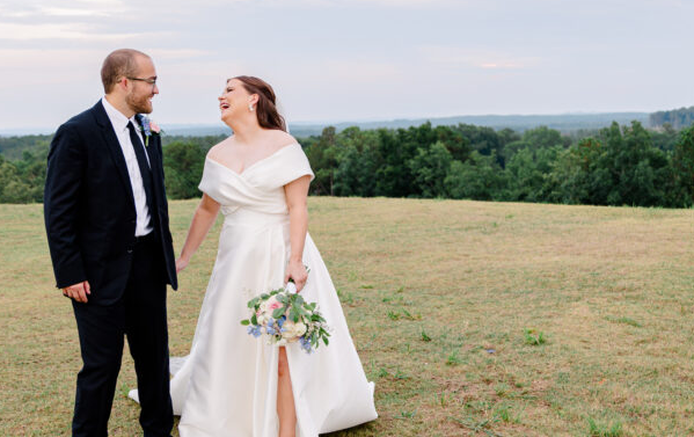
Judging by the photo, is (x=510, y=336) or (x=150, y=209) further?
(x=510, y=336)

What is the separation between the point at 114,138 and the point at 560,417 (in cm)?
403

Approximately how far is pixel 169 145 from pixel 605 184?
39382 millimetres

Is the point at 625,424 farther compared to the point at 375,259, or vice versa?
the point at 375,259

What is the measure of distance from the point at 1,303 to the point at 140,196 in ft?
26.1

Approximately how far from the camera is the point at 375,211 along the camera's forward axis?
2283 centimetres

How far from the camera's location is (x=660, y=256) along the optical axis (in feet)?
43.7

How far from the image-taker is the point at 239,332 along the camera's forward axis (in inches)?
215

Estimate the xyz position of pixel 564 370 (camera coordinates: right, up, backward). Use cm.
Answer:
(215, -150, -750)

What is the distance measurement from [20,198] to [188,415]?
72.8 metres

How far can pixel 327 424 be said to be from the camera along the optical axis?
5783mm

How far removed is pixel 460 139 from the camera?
78.5 meters

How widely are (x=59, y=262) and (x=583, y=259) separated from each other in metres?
10.7

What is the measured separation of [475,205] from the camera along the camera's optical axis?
2403 centimetres

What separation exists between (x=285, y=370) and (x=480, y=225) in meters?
14.1

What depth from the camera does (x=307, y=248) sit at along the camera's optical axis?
556 cm

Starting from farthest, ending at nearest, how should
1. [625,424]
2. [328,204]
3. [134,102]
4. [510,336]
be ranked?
[328,204] > [510,336] > [625,424] > [134,102]

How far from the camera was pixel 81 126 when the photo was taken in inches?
189

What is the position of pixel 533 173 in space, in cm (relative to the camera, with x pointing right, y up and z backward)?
(1825, 439, -7383)

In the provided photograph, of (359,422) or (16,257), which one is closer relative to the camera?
(359,422)

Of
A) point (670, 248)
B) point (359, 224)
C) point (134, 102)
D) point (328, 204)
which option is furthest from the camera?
point (328, 204)

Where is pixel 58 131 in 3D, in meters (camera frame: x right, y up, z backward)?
(-1.70, 0.52, -4.80)

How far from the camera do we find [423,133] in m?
75.1
